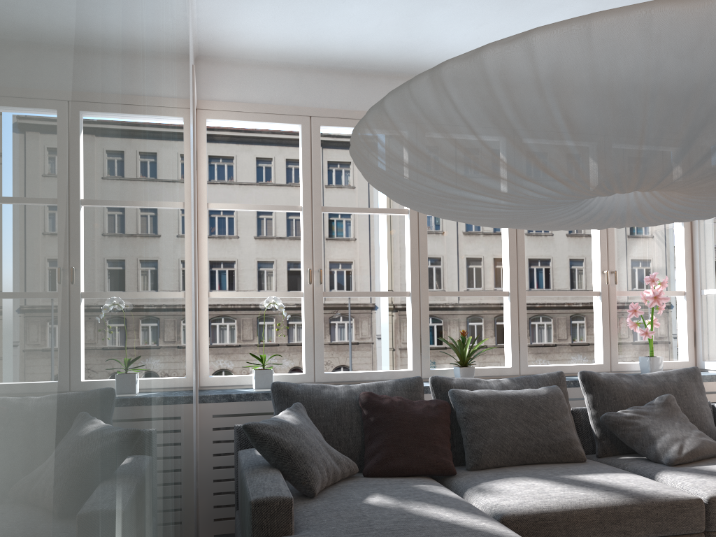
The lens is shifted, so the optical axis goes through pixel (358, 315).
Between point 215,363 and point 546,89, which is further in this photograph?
point 215,363

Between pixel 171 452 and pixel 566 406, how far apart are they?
101 inches

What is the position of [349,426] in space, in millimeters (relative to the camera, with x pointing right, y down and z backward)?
(-44, 556, -3095)

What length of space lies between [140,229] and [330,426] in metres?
2.44

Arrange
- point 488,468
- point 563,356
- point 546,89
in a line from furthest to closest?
point 563,356 → point 488,468 → point 546,89

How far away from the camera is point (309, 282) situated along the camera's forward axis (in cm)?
375

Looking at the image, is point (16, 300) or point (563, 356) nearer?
point (16, 300)

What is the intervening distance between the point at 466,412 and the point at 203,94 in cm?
240

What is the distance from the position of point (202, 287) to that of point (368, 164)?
229cm

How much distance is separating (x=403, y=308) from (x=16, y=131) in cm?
5484

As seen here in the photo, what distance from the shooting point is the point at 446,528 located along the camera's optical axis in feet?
7.06

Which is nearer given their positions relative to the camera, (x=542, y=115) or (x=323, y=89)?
(x=542, y=115)

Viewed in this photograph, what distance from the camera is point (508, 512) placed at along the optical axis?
96.6 inches

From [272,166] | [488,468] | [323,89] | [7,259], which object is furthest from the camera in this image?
[272,166]

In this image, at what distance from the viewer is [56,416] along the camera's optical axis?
12.8 inches

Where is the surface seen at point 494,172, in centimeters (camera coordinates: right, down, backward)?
(30, -31, -136)

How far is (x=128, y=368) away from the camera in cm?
61

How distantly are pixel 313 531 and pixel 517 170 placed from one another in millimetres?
1459

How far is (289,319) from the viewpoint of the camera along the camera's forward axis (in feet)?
194

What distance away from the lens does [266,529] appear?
215 centimetres

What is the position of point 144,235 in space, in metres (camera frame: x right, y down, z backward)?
(-0.27, -0.10, -0.77)

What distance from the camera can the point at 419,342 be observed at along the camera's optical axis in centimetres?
395

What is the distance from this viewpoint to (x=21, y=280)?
27 cm
